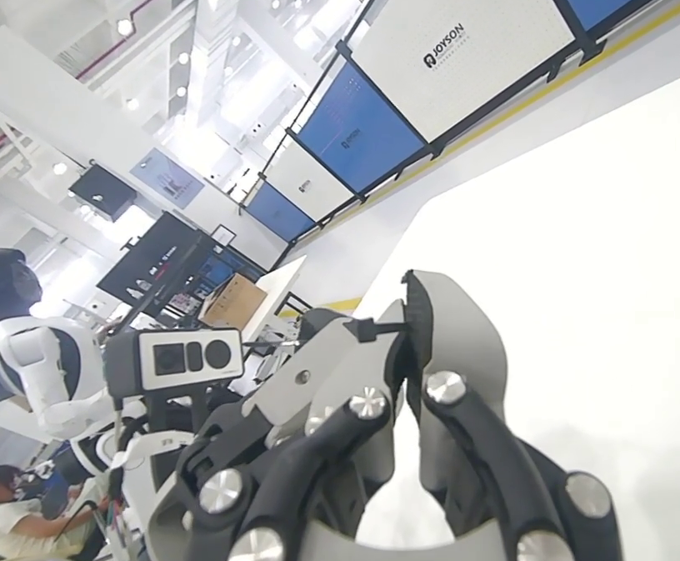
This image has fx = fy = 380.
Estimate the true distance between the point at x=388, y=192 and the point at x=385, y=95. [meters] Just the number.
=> 0.946
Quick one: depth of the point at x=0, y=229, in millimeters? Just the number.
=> 4794
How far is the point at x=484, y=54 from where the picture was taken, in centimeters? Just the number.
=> 217.2
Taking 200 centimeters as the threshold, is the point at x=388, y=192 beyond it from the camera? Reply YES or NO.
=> YES
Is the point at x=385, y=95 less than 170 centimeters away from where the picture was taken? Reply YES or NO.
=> NO
